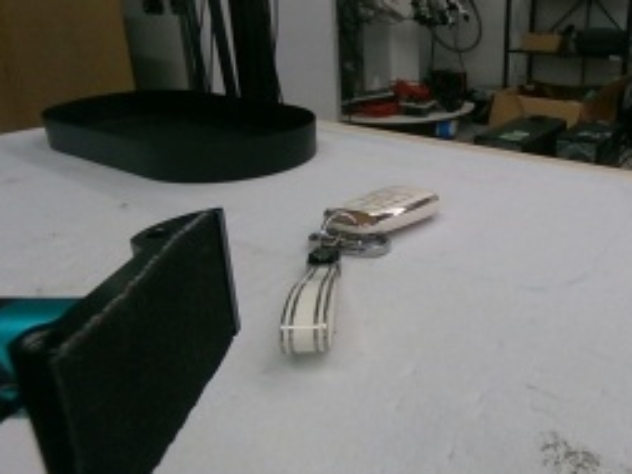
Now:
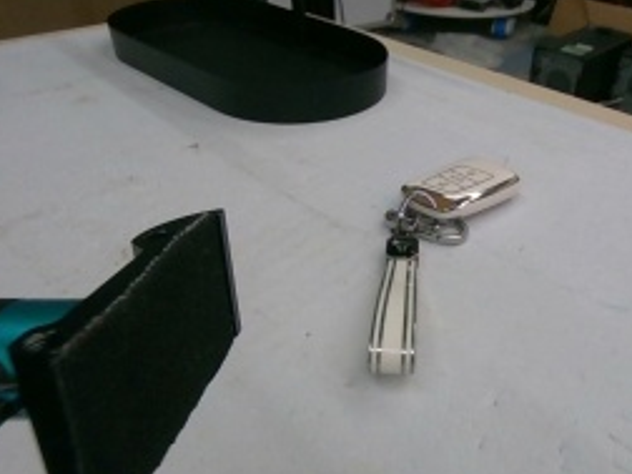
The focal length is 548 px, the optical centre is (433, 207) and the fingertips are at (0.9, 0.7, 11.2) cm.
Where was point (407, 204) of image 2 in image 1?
[328, 224]
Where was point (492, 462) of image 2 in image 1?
[409, 418]
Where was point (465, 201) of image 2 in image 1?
[387, 217]
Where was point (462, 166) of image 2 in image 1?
[384, 191]
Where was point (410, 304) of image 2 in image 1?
[324, 289]
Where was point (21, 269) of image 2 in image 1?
out of view
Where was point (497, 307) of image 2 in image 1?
[418, 298]
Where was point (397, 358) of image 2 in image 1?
[309, 333]
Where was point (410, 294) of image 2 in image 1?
[325, 282]
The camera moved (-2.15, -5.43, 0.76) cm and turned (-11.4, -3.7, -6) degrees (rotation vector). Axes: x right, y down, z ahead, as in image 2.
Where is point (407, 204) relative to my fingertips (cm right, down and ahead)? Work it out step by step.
Same point in image 1: (328, 224)
Lens distortion: small
With the camera's turn undone = (328, 224) rotated by (11.4, 3.7, 6) degrees = (368, 105)
Parallax in y = 105 - 204 = -99 px
Pixels from centre = 105 - 207 = -102 px
Depth = (focal length * move down - pixels from centre * move ahead) / parallax = (548 * (-5.43) - (-102) * 0.76) / (-99) = (-2975.64 - (-77.52)) / (-99) = -2898.12 / (-99) = 29.3 cm
Right of the camera = (x - centre x) * depth / focal length = (407 - 433) * 29.3 / 548 = -1.4 cm
Down from the camera = (y - centre y) * depth / focal length = (204 - 207) * 29.3 / 548 = -0.2 cm
From the fingertips = (right, down, depth) - fingertips = (-1.4, -0.2, 29.3) - (0.9, 0.7, 11.2) = (-2.3, -0.9, 18.1) cm
Between the fingers? no
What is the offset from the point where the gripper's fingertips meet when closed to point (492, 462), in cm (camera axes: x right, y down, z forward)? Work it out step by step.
Same point in image 1: (409, 418)
Lens distortion: small
With the camera's turn undone = (409, 418) rotated by (11.4, 3.7, 6) degrees = (430, 299)
Parallax in y = 299 - 462 = -163 px
Pixels from centre = 299 - 207 = 92 px
Depth = (focal length * move down - pixels from centre * move ahead) / parallax = (548 * (-5.43) - 92 * 0.76) / (-163) = (-2975.64 - 69.92) / (-163) = -3045.56 / (-163) = 18.7 cm
Right of the camera = (x - centre x) * depth / focal length = (492 - 433) * 18.7 / 548 = 2.0 cm
Down from the camera = (y - centre y) * depth / focal length = (462 - 207) * 18.7 / 548 = 8.7 cm
From the fingertips = (right, down, depth) - fingertips = (2.0, 8.7, 18.7) - (0.9, 0.7, 11.2) = (1.1, 8.0, 7.5) cm
Between the fingers? no
